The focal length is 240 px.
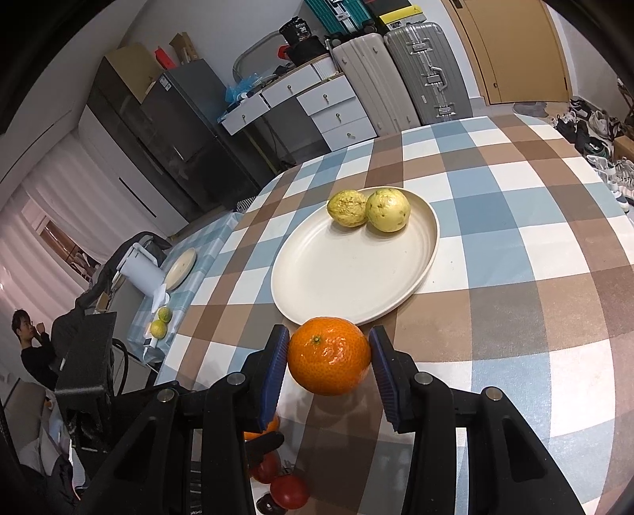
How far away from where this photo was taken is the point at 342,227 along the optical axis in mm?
318

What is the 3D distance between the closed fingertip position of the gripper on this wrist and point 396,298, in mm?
103

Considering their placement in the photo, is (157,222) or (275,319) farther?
(157,222)

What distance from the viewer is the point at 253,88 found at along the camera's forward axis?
1.283 m

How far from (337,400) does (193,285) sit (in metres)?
0.678

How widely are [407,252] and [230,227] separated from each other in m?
0.792

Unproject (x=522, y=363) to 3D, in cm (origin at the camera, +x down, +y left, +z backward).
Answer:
(6.5, -14.2, -12.6)

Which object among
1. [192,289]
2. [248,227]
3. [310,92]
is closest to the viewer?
[248,227]

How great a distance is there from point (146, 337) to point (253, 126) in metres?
1.883

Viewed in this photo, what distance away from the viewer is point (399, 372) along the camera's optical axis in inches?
3.17

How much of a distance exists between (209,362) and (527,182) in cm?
48.3

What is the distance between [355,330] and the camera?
0.113 metres

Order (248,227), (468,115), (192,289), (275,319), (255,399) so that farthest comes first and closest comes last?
1. (468,115)
2. (192,289)
3. (248,227)
4. (275,319)
5. (255,399)

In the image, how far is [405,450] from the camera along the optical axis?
0.133 m

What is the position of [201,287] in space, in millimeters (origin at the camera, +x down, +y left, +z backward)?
(26, 256, -445)

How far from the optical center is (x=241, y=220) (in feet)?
1.791

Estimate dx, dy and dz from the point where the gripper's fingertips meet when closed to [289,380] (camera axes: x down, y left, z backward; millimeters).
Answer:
(67, 39, -91)

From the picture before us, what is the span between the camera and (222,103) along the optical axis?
5.054 ft

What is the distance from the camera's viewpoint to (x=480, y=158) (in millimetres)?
276

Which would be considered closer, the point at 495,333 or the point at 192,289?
the point at 495,333

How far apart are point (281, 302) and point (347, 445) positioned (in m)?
0.160

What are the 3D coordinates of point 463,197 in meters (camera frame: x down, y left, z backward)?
(-0.092, -0.164, -0.250)

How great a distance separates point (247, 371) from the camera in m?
0.084

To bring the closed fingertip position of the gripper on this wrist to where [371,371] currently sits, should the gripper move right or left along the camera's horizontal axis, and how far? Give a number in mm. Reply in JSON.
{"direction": "right", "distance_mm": 35}

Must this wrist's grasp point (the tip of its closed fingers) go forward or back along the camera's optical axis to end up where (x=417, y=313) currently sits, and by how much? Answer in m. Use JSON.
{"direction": "forward", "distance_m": 0.070}

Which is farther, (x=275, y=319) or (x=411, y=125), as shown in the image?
(x=411, y=125)

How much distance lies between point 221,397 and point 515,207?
299 mm
